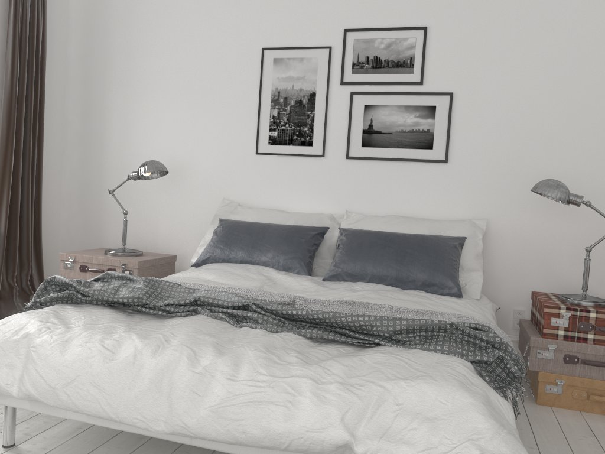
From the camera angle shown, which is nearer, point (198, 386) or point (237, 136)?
point (198, 386)

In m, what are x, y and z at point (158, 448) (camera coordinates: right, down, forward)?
(-0.58, 0.89, 2.11)

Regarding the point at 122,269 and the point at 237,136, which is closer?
the point at 122,269

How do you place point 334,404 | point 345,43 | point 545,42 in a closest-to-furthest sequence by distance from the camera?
point 334,404
point 545,42
point 345,43

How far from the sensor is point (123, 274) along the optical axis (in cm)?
248

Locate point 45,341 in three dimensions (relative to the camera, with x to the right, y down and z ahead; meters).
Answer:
(-0.92, 0.41, 1.87)

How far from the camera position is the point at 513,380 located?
173 cm

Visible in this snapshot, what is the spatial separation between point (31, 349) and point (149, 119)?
279cm

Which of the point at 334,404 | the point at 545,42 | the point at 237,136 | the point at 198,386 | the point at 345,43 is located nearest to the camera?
the point at 334,404

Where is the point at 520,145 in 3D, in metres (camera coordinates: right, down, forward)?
(1.46, -0.55, 3.52)

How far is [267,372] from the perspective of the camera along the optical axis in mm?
1648

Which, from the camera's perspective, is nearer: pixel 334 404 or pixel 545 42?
pixel 334 404

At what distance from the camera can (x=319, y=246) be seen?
11.7ft

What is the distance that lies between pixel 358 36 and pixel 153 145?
1.85 m

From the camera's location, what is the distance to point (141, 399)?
5.50 ft

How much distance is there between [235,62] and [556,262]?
9.00 ft

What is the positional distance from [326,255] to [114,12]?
2.75m

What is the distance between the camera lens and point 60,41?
4429 millimetres

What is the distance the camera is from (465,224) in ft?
11.3

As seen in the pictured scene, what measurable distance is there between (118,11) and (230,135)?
4.79ft

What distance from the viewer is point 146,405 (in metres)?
1.67

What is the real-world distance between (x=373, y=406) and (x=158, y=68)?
3569mm

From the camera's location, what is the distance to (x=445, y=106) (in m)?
3.64
